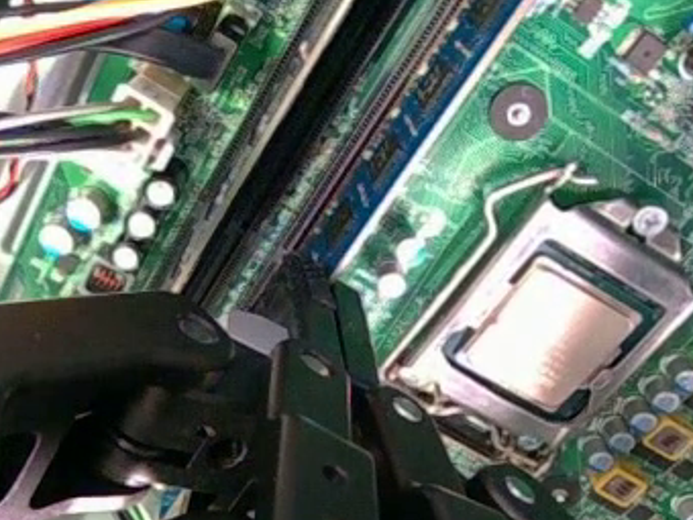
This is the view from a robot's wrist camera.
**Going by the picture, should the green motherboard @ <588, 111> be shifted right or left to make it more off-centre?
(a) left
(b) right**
(b) right

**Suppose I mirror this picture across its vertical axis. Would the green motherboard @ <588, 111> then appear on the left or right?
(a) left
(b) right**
(a) left

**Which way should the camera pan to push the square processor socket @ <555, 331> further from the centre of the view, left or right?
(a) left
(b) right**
(a) left

